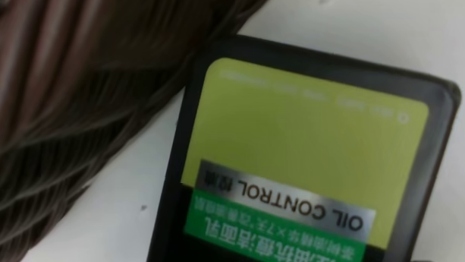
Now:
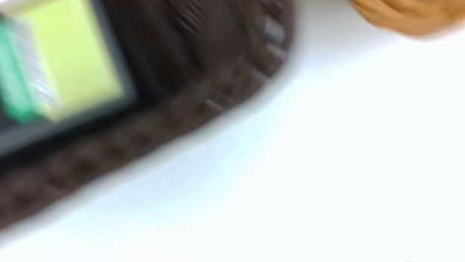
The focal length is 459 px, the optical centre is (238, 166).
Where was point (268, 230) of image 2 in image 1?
out of view
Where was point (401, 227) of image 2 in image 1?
out of view
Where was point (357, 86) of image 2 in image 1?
out of view
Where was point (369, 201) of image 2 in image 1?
out of view
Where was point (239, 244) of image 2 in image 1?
out of view
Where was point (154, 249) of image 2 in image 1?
out of view
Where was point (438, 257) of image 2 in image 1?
out of view
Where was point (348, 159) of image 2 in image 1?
out of view
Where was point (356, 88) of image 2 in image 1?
out of view
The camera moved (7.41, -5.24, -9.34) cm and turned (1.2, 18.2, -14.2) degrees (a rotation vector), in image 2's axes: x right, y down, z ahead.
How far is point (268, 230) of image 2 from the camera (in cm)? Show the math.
Match in image 1: out of view, so can't triangulate
Depth: about 23.3 cm
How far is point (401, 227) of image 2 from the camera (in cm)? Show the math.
Match in image 1: out of view, so can't triangulate
Depth: about 23.3 cm
